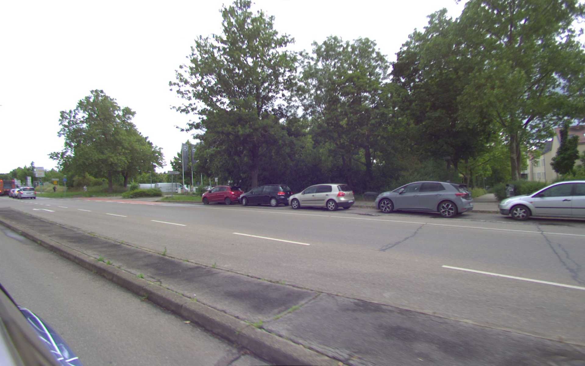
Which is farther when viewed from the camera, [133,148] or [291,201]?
[133,148]

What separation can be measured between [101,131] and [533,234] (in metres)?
54.0

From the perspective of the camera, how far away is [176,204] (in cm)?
2858

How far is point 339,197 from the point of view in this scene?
16387 mm

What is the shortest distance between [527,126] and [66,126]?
195ft

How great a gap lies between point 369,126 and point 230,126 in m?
12.5

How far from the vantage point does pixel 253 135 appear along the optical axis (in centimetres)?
2326

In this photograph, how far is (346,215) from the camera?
1500 centimetres

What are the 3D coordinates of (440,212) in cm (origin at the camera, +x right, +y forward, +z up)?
(658, 1310, -127)

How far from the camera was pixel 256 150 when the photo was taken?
85.3ft

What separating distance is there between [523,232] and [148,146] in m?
69.9

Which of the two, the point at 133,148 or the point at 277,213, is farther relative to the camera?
the point at 133,148

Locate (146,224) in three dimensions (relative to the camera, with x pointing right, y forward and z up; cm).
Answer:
(-613, 1318, -179)

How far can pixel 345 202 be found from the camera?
1645 cm

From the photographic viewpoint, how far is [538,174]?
246 feet

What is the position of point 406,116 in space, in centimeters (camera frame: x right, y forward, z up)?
(1230, 3158, 655)

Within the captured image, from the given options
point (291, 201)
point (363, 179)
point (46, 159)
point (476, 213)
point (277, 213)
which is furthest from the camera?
point (46, 159)

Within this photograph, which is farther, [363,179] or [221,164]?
[221,164]

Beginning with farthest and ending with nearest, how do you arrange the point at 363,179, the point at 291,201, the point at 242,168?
the point at 363,179 > the point at 242,168 > the point at 291,201

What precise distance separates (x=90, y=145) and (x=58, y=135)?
29.3 ft

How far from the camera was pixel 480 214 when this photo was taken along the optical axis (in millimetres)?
13874

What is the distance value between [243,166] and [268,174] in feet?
45.2

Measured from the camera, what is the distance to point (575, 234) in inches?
326
